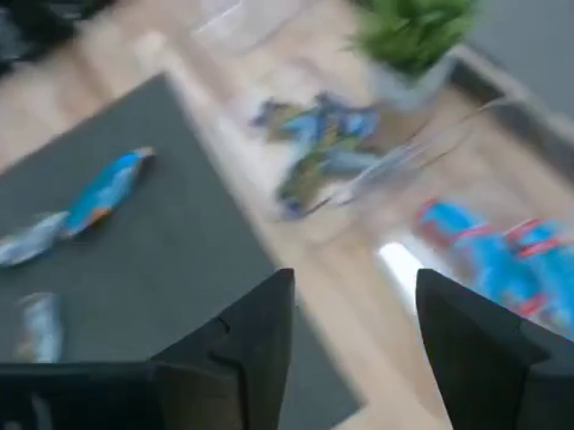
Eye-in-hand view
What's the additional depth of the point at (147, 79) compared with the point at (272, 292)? about 0.465 m
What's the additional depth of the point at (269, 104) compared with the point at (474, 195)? about 0.077 m
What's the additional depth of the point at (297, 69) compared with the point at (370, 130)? about 0.086 m
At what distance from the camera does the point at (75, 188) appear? about 0.509 m
